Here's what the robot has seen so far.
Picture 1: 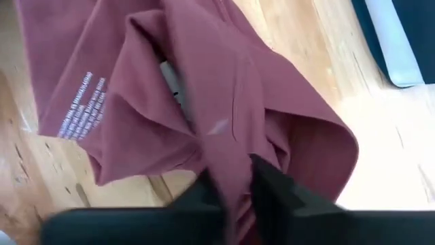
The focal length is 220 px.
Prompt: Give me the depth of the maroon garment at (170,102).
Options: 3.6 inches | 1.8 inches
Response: 3.6 inches

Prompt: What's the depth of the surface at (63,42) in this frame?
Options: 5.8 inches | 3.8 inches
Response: 3.8 inches

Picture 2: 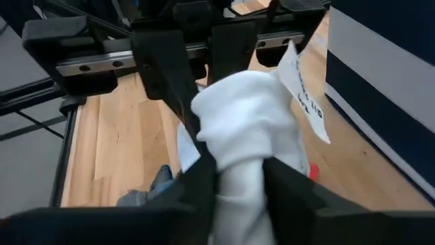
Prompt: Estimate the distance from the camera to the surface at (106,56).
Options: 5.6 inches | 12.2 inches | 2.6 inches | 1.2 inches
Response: 5.6 inches

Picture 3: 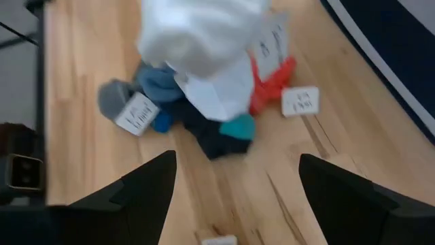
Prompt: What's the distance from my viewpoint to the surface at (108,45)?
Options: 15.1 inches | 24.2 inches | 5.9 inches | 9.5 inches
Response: 15.1 inches

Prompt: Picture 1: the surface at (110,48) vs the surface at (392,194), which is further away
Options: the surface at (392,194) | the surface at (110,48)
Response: the surface at (392,194)

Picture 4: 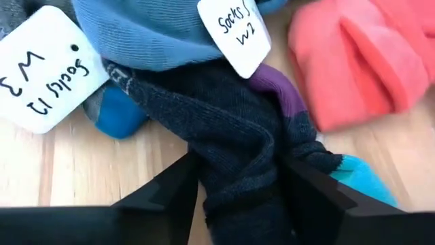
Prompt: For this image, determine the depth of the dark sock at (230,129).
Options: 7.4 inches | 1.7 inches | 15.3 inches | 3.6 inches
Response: 3.6 inches

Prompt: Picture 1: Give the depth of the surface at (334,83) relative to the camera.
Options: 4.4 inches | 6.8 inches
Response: 6.8 inches

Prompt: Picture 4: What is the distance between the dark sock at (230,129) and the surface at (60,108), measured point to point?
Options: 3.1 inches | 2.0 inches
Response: 3.1 inches

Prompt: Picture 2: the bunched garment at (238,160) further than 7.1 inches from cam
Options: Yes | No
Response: No

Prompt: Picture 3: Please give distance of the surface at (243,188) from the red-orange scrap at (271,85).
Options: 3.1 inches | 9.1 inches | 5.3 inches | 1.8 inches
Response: 5.3 inches

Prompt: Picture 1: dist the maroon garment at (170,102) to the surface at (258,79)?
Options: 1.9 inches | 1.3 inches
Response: 1.9 inches

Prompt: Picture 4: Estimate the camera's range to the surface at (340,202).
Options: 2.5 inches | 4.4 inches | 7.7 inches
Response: 2.5 inches

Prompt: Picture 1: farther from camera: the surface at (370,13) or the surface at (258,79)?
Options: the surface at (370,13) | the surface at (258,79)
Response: the surface at (370,13)

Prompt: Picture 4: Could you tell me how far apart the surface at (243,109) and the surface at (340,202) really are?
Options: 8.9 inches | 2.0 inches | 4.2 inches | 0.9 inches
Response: 2.0 inches

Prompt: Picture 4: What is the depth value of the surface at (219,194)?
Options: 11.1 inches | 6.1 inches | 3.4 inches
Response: 3.4 inches

